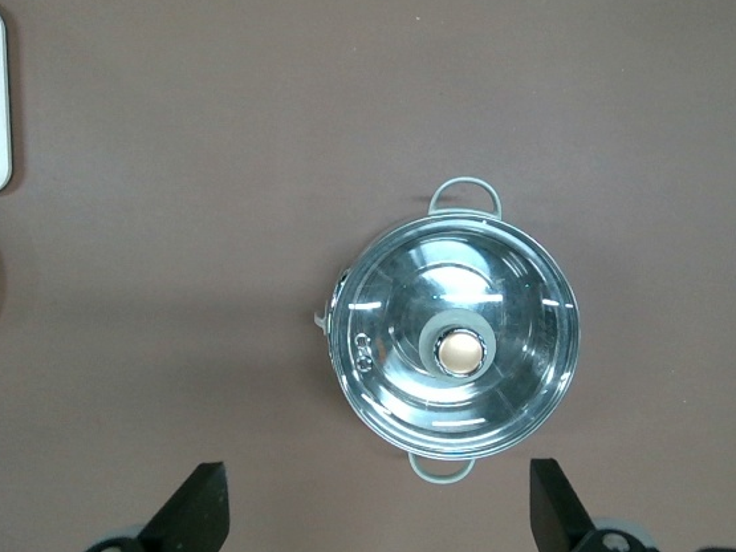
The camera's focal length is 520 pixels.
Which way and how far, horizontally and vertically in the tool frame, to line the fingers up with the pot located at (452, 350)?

Right by 48 millimeters, then down by 33 millimeters.

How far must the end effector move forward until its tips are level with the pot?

282 millimeters.

